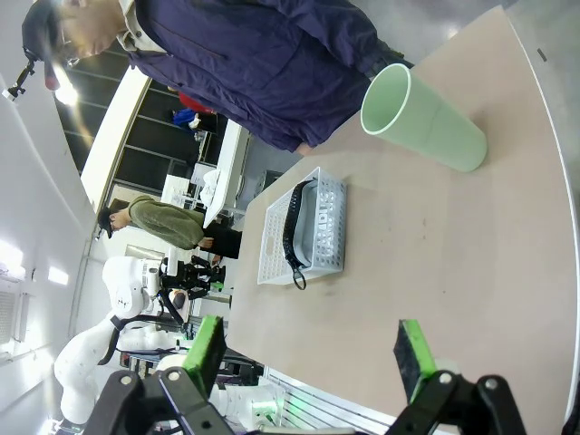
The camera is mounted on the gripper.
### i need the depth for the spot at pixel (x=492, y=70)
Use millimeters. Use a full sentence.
The camera is separated from the spot at pixel (x=492, y=70) by 352 millimeters.

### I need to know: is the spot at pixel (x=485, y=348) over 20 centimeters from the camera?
yep

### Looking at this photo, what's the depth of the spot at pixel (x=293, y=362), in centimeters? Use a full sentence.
Relative to the camera, the spot at pixel (x=293, y=362) sits at a depth of 68.3 centimeters.

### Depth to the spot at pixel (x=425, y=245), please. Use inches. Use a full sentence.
From where the picture was taken, the spot at pixel (x=425, y=245) is about 16.9 inches away.

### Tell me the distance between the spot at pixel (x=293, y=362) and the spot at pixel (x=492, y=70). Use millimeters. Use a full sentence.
A straight line from the spot at pixel (x=293, y=362) to the spot at pixel (x=492, y=70) would be 663 millimeters long.

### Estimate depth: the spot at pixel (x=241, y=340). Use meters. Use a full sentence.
Measured from the camera, the spot at pixel (x=241, y=340) is 1.017 meters away.

